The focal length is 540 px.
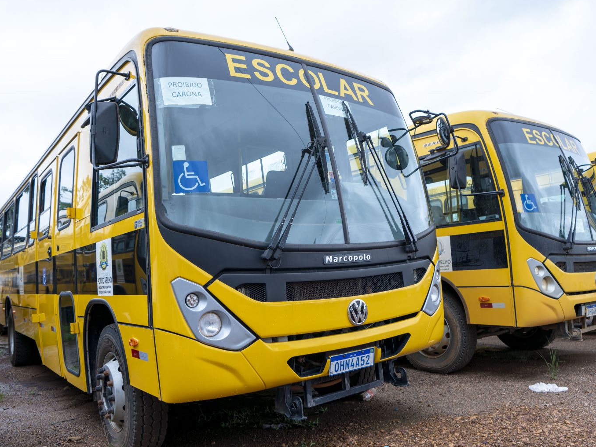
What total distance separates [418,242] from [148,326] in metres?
2.06

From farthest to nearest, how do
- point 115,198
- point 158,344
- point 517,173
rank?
1. point 517,173
2. point 115,198
3. point 158,344

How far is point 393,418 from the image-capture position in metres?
4.35

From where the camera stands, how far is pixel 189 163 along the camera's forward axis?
332 cm

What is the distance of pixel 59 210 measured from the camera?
217 inches

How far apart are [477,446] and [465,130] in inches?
143

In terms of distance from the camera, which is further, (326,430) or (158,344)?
(326,430)

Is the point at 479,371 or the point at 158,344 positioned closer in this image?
the point at 158,344

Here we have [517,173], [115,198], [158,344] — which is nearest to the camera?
[158,344]

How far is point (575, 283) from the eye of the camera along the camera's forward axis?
5510 mm

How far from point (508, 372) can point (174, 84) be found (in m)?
4.78

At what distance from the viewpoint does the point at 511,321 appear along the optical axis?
5425 millimetres

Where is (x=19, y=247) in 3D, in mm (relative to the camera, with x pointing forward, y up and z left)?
(7701, -339, 3939)

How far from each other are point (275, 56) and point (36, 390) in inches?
197

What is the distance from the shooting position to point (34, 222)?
22.0 ft

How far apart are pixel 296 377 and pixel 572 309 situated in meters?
3.51

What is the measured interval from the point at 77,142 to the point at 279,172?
2.45m

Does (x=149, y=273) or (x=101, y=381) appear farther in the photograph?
(x=101, y=381)

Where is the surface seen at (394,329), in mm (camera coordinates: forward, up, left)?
(3730, -737, -669)

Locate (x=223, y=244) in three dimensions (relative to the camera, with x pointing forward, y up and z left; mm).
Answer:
(3136, -124, 433)

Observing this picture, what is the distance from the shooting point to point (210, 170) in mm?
3356

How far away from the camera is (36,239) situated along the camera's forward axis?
21.3 feet

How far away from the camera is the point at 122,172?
12.6ft
